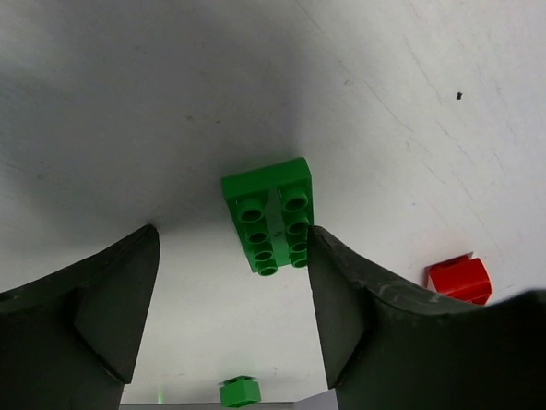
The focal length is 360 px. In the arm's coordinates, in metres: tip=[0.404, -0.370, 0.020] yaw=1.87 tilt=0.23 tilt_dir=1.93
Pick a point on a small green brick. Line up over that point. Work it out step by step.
Small green brick: pixel (239, 391)
Going straight down, the gripper lands at: (228, 222)
Error right in the picture ≈ -0.002 m
Error up in the picture ≈ -0.290 m
Picture right, in the arm's axes = (cos(yaw), sin(yaw)) = (cos(1.87), sin(1.87)) = (-0.295, 0.956)
Picture up, in the arm's axes = (-sin(yaw), cos(yaw)) = (-0.956, -0.295)
Move = error right × picture right + error up × picture up = -0.002 × (-0.295, 0.956) + (-0.290) × (-0.956, -0.295) = (0.278, 0.084) m
New position = tip + move = (0.404, -0.370) + (0.278, 0.084) = (0.682, -0.286) m
Distance to move = √(0.278² + 0.084²) = 0.290 m
Lined up already (within 0.02 m)? 0.290 ≥ 0.02, so no
